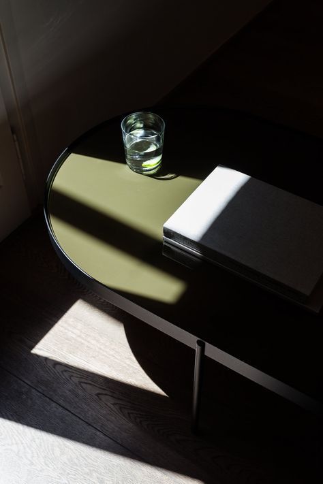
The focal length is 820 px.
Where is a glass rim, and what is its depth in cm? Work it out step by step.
Pixel: (144, 113)
Opposite edges: (121, 122), (164, 124)
Apparent size = √((164 - 121)² + (124 - 122)²) = 43 px
Actual size ≈ 8.1 cm
Depth = focal length · actual size / apparent size = 820 · 8.1 / 43 = 154.5 cm
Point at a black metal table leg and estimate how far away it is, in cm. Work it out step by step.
Pixel: (197, 384)
Opposite edges: (193, 433), (200, 340)
Apparent size = √((200 - 193)² + (433 - 340)²) = 93 px
Actual size ≈ 16.0 cm
Depth = focal length · actual size / apparent size = 820 · 16.0 / 93 = 141.1 cm
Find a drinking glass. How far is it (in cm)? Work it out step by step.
Pixel: (143, 141)
Opposite edges: (141, 111), (145, 173)
Apparent size = √((145 - 141)² + (173 - 111)²) = 62 px
Actual size ≈ 11.9 cm
Depth = focal length · actual size / apparent size = 820 · 11.9 / 62 = 157.4 cm
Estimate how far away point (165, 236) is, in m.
1.43
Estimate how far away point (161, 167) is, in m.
1.57
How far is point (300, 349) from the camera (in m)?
1.31
